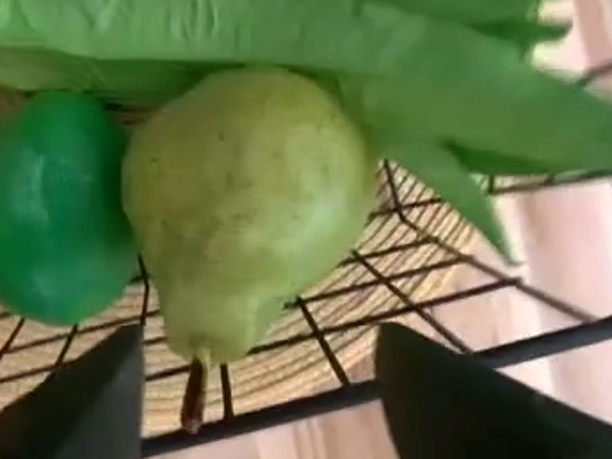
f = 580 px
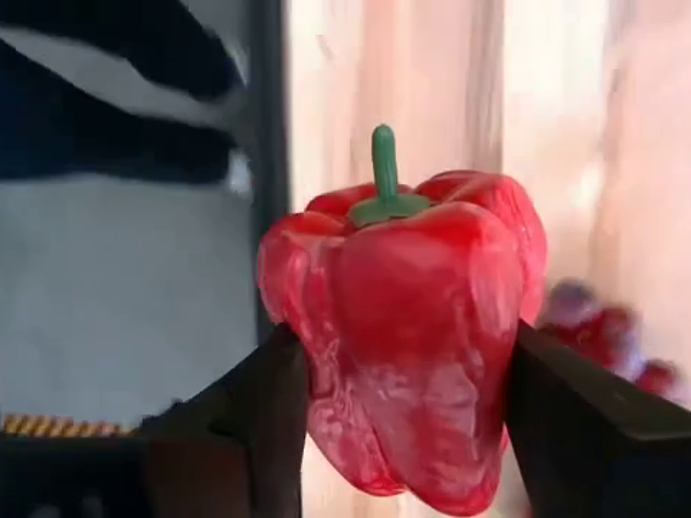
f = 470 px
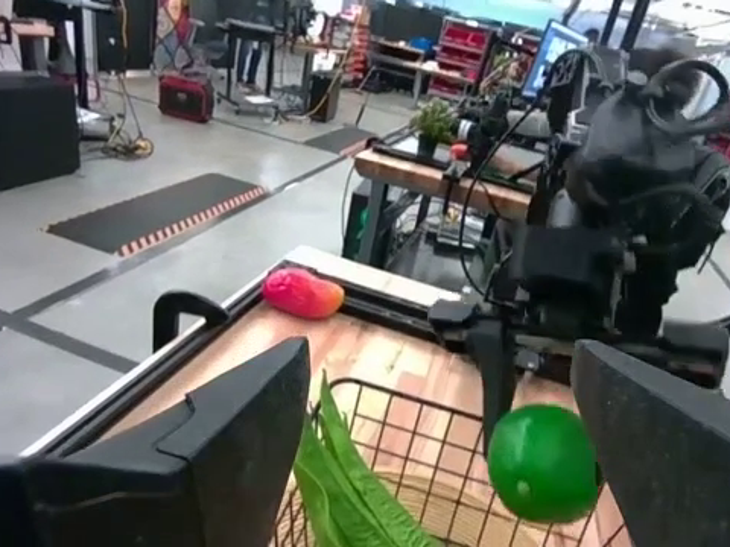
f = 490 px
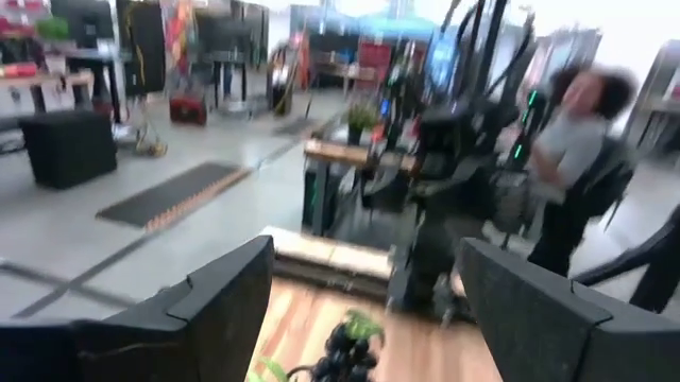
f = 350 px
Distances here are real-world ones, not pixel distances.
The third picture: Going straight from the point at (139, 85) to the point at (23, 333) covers 171.0 in.
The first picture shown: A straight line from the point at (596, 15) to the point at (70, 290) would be 9.9 in long.
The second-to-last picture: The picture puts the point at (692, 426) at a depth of 2.6 in.
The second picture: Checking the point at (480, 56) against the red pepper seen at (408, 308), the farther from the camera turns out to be the point at (480, 56).
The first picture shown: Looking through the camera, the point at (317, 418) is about 10.3 in away.
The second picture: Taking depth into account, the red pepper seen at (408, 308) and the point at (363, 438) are 1.2 in apart.
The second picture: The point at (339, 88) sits 8.0 in from the camera.
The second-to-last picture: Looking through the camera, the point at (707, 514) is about 2.5 in away.
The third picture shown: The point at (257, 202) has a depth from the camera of 134.8 in.
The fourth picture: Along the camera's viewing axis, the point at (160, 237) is 90.6 in out.
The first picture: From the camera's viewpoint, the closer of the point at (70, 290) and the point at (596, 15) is the point at (70, 290).
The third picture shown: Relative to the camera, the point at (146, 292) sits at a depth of 88.7 in.
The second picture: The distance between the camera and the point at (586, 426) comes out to 2.5 in.
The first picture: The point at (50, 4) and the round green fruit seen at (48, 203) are 2.5 in apart.
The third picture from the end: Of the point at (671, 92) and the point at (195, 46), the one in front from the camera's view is the point at (671, 92).
